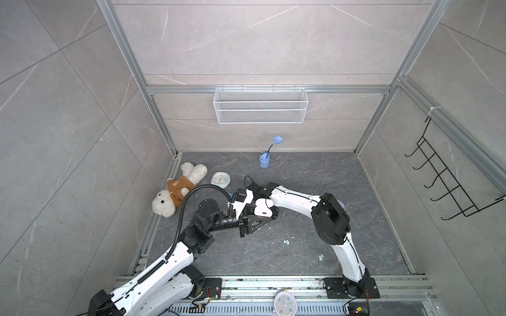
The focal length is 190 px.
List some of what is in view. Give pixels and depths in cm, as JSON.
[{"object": "white plush bear toy", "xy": [193, 174], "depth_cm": 97.9}, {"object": "blue cup holder", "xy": [264, 159], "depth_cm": 109.4}, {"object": "black wire hook rack", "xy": [467, 207], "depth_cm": 59.0}, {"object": "white wire mesh basket", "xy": [286, 108], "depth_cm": 89.9}]
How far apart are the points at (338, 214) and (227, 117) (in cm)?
69.1
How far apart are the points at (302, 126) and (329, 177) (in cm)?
33.8
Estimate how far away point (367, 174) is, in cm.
118.3
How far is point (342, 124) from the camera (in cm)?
112.7
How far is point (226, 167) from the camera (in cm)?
115.8
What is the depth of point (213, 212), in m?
0.53
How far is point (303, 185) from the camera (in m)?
1.07
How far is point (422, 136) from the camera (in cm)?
78.1
